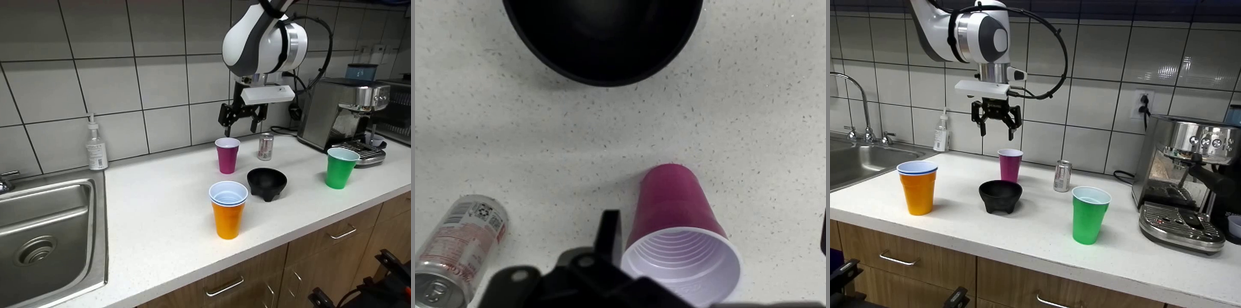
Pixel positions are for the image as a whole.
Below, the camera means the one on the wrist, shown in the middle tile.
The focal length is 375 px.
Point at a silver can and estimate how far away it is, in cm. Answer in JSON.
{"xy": [455, 253], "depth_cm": 30.4}
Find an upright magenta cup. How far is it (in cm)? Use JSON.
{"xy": [673, 205], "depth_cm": 28.1}
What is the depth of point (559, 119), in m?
0.33
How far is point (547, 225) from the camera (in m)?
0.39
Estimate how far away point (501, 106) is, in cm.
32.4
